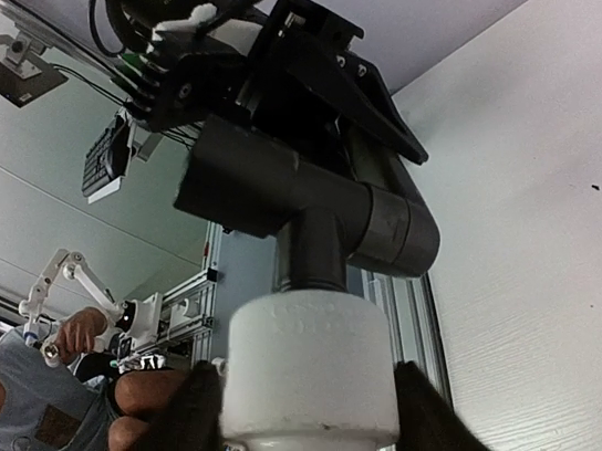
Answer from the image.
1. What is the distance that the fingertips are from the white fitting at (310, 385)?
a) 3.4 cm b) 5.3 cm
a
